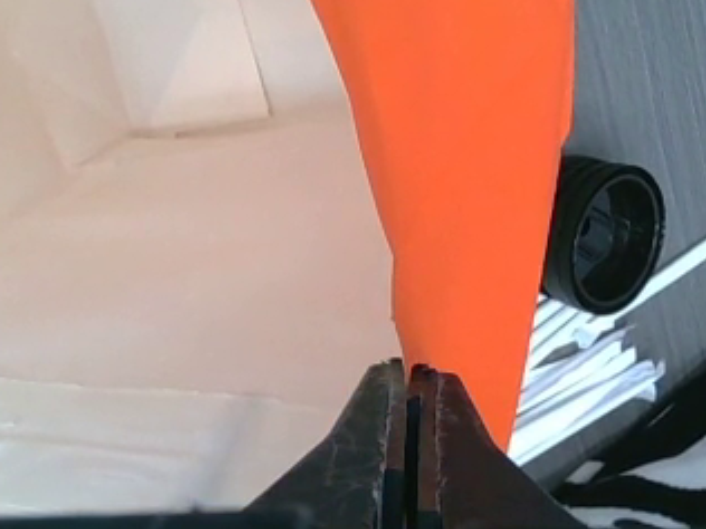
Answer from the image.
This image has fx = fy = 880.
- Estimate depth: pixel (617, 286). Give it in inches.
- 20.4 inches.
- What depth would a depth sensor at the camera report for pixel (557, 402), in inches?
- 23.0 inches.
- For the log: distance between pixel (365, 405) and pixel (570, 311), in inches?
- 18.6 inches.
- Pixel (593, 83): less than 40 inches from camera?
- Yes.
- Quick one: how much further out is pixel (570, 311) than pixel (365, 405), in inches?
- 17.7 inches.
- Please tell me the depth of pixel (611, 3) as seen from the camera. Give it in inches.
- 20.7 inches.
